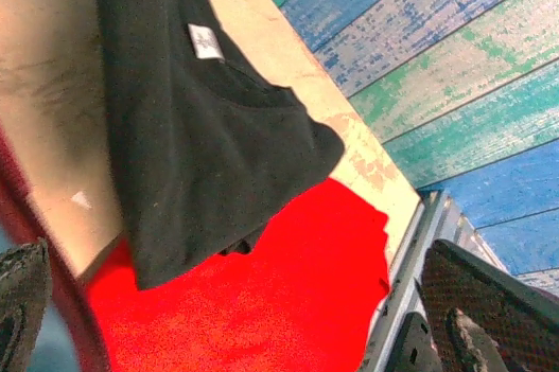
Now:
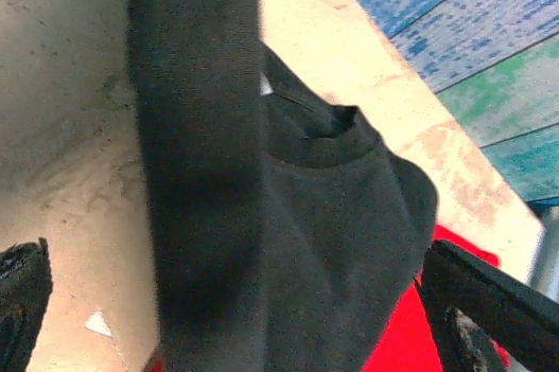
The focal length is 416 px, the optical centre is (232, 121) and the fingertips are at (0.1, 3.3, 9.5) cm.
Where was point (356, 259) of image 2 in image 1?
[268, 158]
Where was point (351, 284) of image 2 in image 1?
[260, 169]
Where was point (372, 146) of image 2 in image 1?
[294, 104]
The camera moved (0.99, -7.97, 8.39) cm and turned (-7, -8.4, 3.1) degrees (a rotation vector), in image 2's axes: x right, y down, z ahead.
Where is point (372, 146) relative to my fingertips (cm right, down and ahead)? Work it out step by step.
In image 1: (294, 104)
Lens distortion: small
With the camera's turn undone = (294, 104) rotated by (7, 8.4, -3.1) degrees = (357, 46)
Disparity in y = 46 − 146 = -100 px
Pixels from centre = 46 − 121 = -75 px
Depth = (focal length × move down − pixels from centre × move ahead) / disparity = (416 × (-7.97) − (-75) × 8.39) / (-100) = (-3315.52 − (-629.25)) / (-100) = -2686.27 / (-100) = 26.9 cm
Right of the camera = (x − centre x) × depth / focal length = (372 − 232) × 26.9 / 416 = 9.1 cm
Down from the camera = (y − centre y) × depth / focal length = (146 − 121) × 26.9 / 416 = 1.6 cm
From the fingertips = (right, down, depth) − fingertips = (9.1, 1.6, 26.9) − (0.1, 3.3, 9.5) = (9.0, -1.7, 17.4) cm
Between the fingers? no
